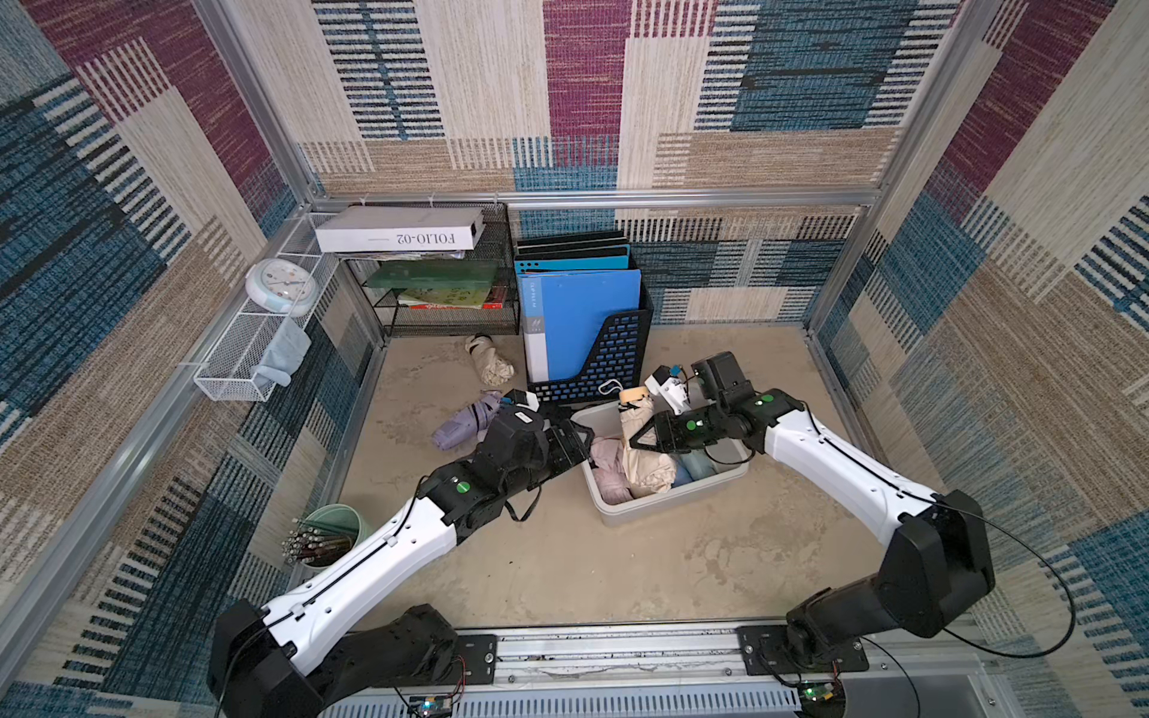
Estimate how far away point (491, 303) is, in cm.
101.2
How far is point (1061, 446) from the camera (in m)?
0.63
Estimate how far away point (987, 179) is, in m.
0.73
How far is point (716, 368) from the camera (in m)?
0.66
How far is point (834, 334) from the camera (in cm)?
119.1
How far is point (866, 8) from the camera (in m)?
0.72
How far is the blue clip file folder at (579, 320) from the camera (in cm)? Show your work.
True size ~ 21.7 cm
Edges: (579, 270), (579, 369)
Size in the image = 369 - 270 = 99 px
Focal length ~ 450 px
Depth = focal length * true size / size in the image = 450 * 21.7 / 99 = 98.6 cm
